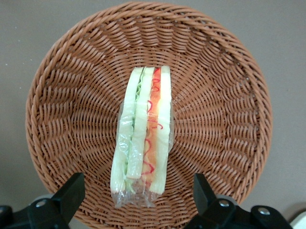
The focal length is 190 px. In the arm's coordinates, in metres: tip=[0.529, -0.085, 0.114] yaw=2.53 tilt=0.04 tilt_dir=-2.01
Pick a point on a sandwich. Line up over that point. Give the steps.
Sandwich: at (142, 135)
Where the gripper would land: (140, 176)
Offset right in the image ≈ 0.001 m
Offset up in the image ≈ 0.035 m
Image right, in the arm's axes = (cos(yaw), sin(yaw)) = (cos(2.53), sin(2.53)) = (-0.819, 0.574)
Image up, in the arm's axes = (-sin(yaw), cos(yaw)) = (-0.574, -0.819)
Move = offset right * image right + offset up * image up = 0.001 * (-0.819, 0.574) + 0.035 * (-0.574, -0.819) = (-0.021, -0.028) m
Goal = tip + move = (0.529, -0.085) + (-0.021, -0.028) = (0.508, -0.113) m
Distance to move = sqrt((-0.021)^2 + (-0.028)^2) = 0.035 m
Lined up already (within 0.02 m)? 0.035 >= 0.02, so no
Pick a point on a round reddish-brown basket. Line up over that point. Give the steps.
Round reddish-brown basket: at (57, 109)
Where the gripper would land: (140, 176)
Offset right in the image ≈ -0.114 m
Offset up in the image ≈ 0.053 m
Image right, in the arm's axes = (cos(yaw), sin(yaw)) = (cos(2.53), sin(2.53)) = (-0.819, 0.574)
Image up, in the arm's axes = (-sin(yaw), cos(yaw)) = (-0.574, -0.819)
Move = offset right * image right + offset up * image up = -0.114 * (-0.819, 0.574) + 0.053 * (-0.574, -0.819) = (0.063, -0.109) m
Goal = tip + move = (0.529, -0.085) + (0.063, -0.109) = (0.592, -0.194) m
Distance to move = sqrt(0.063^2 + (-0.109)^2) = 0.126 m
Lined up already (within 0.02 m)? 0.126 >= 0.02, so no
